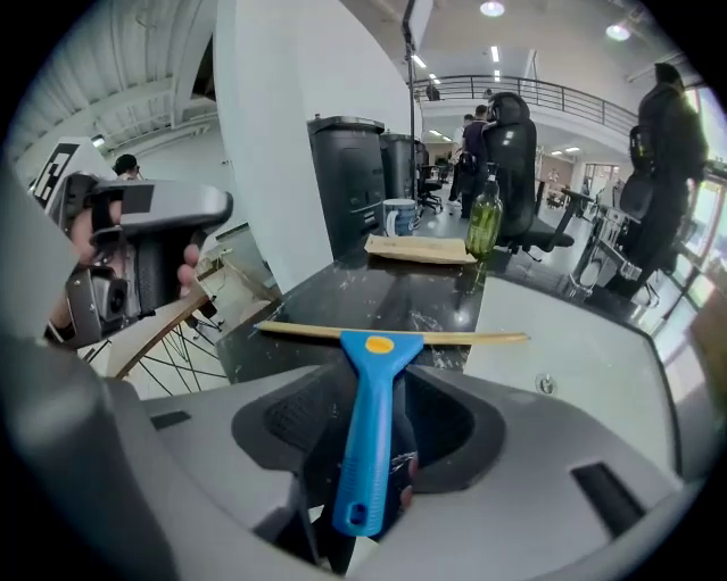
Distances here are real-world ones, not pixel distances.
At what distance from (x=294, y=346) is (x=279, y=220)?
544 millimetres

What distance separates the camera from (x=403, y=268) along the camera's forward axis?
0.312 meters

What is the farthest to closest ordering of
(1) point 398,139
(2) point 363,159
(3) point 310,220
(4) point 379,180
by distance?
(1) point 398,139
(4) point 379,180
(2) point 363,159
(3) point 310,220

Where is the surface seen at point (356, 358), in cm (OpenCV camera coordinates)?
(-0.6, 5.9, 14.4)

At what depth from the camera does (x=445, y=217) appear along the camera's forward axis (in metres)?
2.341

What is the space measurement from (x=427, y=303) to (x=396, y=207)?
8.74 inches

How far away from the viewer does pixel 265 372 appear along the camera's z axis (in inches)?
6.86

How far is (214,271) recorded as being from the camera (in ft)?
8.056

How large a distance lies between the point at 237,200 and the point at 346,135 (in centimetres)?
373.7

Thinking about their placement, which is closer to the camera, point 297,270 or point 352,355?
point 352,355

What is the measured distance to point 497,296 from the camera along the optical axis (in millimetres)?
244

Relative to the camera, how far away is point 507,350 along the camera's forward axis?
0.559 feet

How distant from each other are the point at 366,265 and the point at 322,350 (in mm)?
191

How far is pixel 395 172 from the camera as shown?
1.411 meters

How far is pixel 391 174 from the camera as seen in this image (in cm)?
142.8

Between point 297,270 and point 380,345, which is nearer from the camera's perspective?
point 380,345

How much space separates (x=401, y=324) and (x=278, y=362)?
0.517ft

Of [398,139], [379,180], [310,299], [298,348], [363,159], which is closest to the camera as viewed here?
[298,348]

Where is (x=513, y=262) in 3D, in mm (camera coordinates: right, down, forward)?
(328, -60, 301)

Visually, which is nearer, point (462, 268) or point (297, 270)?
point (462, 268)

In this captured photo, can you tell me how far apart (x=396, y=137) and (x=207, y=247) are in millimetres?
3926

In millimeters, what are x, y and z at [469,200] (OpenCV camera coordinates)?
(1435, -1216, 1943)

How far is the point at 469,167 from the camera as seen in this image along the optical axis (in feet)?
5.262
